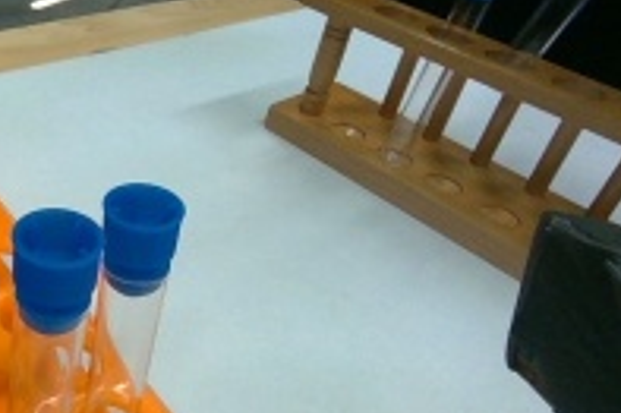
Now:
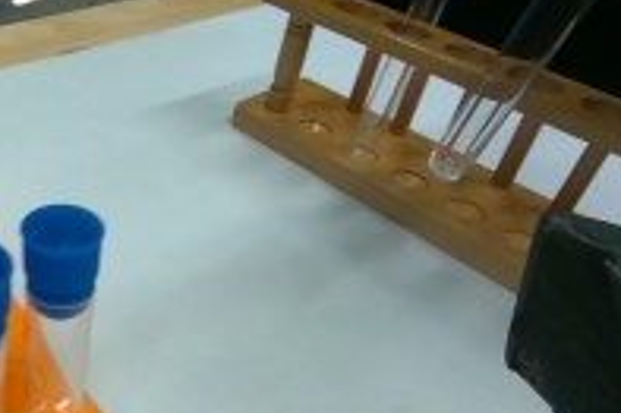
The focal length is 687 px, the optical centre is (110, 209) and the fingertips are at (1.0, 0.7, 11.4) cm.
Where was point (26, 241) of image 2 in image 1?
[107, 216]
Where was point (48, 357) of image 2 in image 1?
[113, 338]
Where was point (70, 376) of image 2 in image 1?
[134, 357]
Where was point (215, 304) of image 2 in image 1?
[258, 301]
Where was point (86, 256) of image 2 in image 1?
[166, 234]
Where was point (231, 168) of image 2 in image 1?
[267, 169]
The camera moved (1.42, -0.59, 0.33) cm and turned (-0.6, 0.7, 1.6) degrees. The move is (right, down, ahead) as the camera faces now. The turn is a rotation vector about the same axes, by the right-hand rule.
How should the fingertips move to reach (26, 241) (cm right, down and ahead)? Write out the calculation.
Match in image 1: (107, 216)
Lens distortion: small
Without the rotation = (107, 216) rotated by (0.6, -0.7, -1.6) degrees = (99, 209)
Disparity in x = 99 - 26 = 73 px
Pixels from centre = 99 - 110 = -11 px
Depth = (focal length * move right - pixels from centre * move ahead) / disparity = (687 * 1.42 - (-11) * 0.33) / 73 = (975.54 - (-3.63)) / 73 = 979.17 / 73 = 13.4 cm
Right of the camera = (x - centre x) * depth / focal length = (26 - 110) * 13.4 / 687 = -1.6 cm
Down from the camera = (y - centre y) * depth / focal length = (241 - 209) * 13.4 / 687 = 0.6 cm
From the fingertips = (right, down, depth) - fingertips = (-1.6, 0.6, 13.4) - (1.0, 0.7, 11.4) = (-2.6, -0.1, 2.0) cm
Between the fingers? no
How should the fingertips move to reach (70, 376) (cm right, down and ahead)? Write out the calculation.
Match in image 1: (134, 357)
Lens distortion: small
Without the rotation = (134, 357) rotated by (0.6, -0.7, -1.6) degrees = (130, 349)
Disparity in x = 130 - 70 = 60 px
Pixels from centre = 130 - 110 = 20 px
Depth = (focal length * move right - pixels from centre * move ahead) / disparity = (687 * 1.42 - 20 * 0.33) / 60 = (975.54 - 6.6) / 60 = 968.94 / 60 = 16.1 cm
Right of the camera = (x - centre x) * depth / focal length = (70 - 110) * 16.1 / 687 = -0.9 cm
Down from the camera = (y - centre y) * depth / focal length = (376 - 209) * 16.1 / 687 = 3.9 cm
From the fingertips = (right, down, depth) - fingertips = (-0.9, 3.9, 16.1) - (1.0, 0.7, 11.4) = (-1.9, 3.2, 4.7) cm
Between the fingers? no
